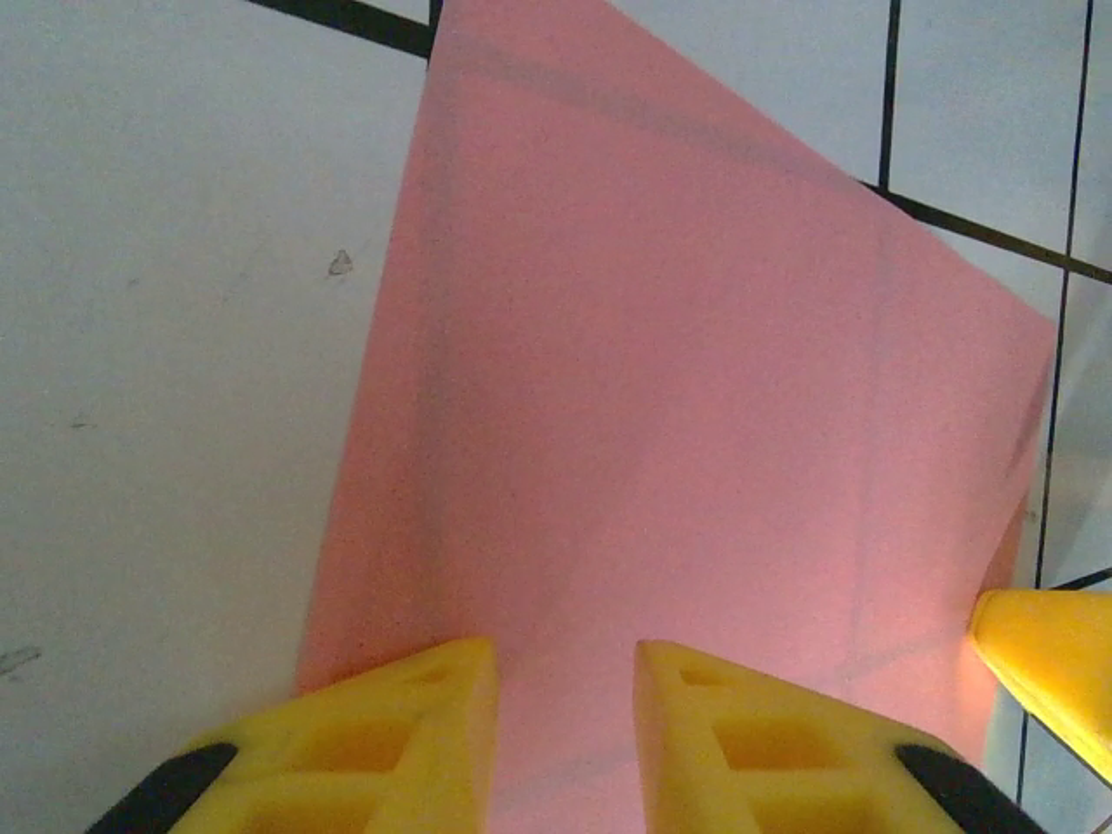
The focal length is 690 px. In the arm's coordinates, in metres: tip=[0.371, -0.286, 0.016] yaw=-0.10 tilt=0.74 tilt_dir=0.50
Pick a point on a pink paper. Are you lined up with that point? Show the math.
Pink paper: pixel (685, 395)
Going straight down, the gripper lands at: (534, 655)
Offset right in the image: about 0.028 m
Offset up in the image: about 0.037 m
Image right, in the arm's axes = (cos(yaw), sin(yaw)) = (cos(-0.10), sin(-0.10)) = (0.995, -0.100)
Image up, in the arm's axes = (-sin(yaw), cos(yaw)) = (0.100, 0.995)
Move = offset right * image right + offset up * image up = 0.028 * (0.995, -0.100) + 0.037 * (0.100, 0.995) = (0.032, 0.034) m
Target = tip + move = (0.371, -0.286) + (0.032, 0.034) = (0.403, -0.252) m
Length of the move = sqrt(0.032^2 + 0.034^2) = 0.047 m
Lined up (within 0.02 m)? 0.047 >= 0.02, so no
